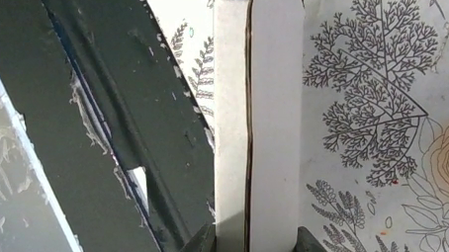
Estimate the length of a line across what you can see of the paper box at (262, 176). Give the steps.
True size ≈ 2.4 cm
Edges: (215, 176), (298, 176)
Size in pixels = 298 − 215 = 83 px
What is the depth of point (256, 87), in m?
0.110
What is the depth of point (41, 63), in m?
0.265
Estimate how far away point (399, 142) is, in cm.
19.5
